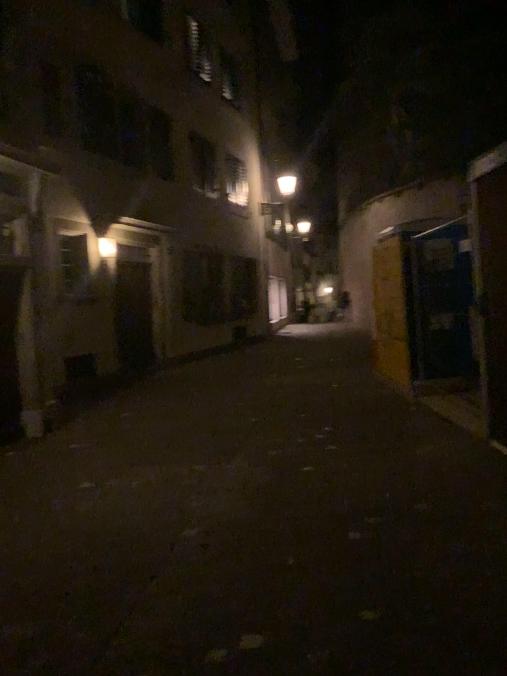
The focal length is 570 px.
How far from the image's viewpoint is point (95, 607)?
2875 millimetres

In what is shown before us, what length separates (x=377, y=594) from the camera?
281cm

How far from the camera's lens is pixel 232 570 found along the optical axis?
10.4 ft

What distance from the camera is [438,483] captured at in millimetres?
4223

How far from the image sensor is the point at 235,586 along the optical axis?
2988 mm

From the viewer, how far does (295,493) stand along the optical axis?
4234mm

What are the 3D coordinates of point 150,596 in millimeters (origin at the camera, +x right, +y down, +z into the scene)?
(-532, 1390, 2951)

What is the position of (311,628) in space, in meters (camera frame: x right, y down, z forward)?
(0.27, 1.36, 2.57)

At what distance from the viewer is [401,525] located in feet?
11.7

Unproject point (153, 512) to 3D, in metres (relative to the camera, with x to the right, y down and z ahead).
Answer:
(-0.71, 1.30, 4.05)

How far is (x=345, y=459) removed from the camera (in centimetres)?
498

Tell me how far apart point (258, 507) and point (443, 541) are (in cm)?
130

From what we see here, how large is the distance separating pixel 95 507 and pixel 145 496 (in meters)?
0.38

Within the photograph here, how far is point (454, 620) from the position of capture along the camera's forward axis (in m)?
2.54
